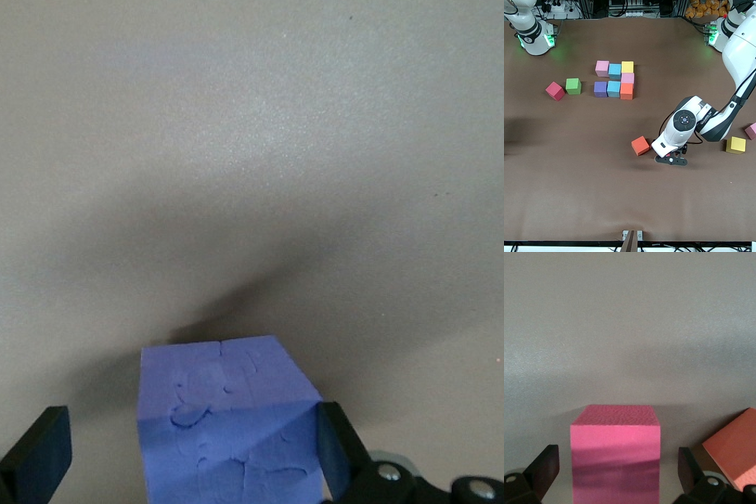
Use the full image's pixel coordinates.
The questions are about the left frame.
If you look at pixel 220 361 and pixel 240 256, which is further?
pixel 240 256

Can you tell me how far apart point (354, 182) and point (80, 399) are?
16.7 cm

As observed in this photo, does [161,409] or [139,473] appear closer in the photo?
[161,409]

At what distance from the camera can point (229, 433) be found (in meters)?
0.136

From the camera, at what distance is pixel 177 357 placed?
6.80 inches

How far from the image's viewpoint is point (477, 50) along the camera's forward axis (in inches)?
7.10

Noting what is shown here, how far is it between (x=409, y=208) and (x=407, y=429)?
107mm

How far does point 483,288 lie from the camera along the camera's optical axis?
0.197 metres

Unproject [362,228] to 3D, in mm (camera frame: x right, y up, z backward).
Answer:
(49, 11, -191)

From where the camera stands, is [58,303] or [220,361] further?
[58,303]

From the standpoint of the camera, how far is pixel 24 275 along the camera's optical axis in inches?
7.57

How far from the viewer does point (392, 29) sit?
0.179 metres

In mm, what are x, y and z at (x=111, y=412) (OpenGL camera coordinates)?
(-70, -80, -204)

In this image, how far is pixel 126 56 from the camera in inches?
7.02

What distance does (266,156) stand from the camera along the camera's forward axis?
0.186 meters

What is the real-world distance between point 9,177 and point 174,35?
0.098m

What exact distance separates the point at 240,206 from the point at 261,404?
87mm
